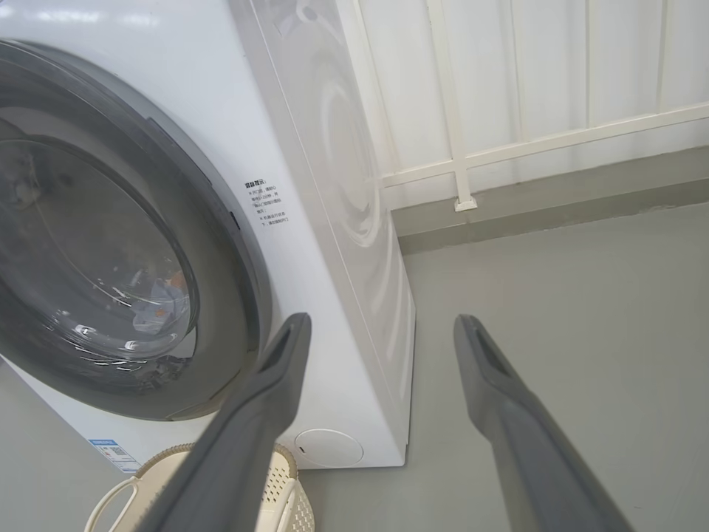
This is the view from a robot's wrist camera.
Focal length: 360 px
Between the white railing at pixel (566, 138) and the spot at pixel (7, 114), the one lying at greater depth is the white railing at pixel (566, 138).
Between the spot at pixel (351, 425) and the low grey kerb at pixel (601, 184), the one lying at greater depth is the low grey kerb at pixel (601, 184).
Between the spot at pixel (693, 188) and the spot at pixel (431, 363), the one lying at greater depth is the spot at pixel (693, 188).
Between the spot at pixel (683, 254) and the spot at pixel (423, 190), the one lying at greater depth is the spot at pixel (423, 190).
